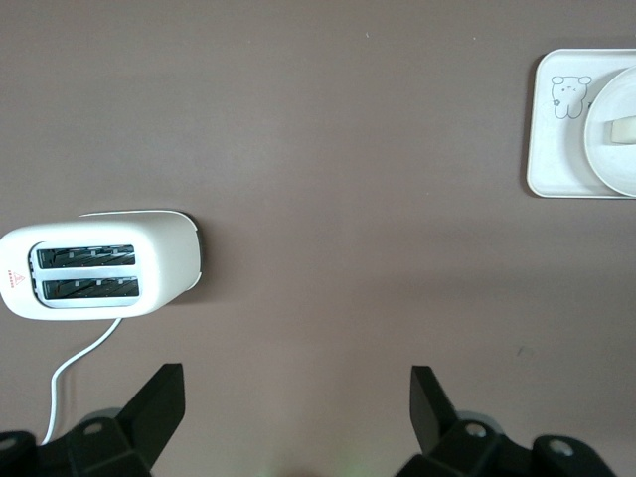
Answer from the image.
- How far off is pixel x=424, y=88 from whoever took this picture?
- Maybe 0.596 metres.
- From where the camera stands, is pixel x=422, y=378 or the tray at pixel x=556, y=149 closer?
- Pixel x=422, y=378, it seems.
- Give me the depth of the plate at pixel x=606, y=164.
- 0.603 metres, roughly.
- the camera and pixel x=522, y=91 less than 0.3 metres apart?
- No.
